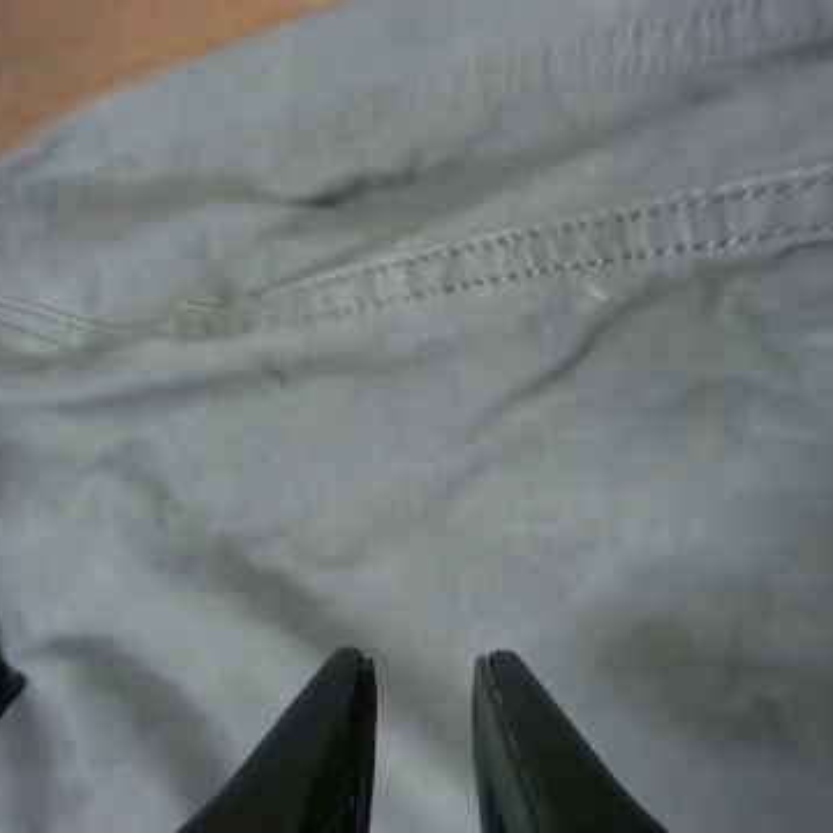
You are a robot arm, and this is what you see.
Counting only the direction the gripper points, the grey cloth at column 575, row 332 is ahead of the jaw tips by 9 centimeters.
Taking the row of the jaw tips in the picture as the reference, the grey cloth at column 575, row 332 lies above it.
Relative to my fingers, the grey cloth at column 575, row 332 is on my right.
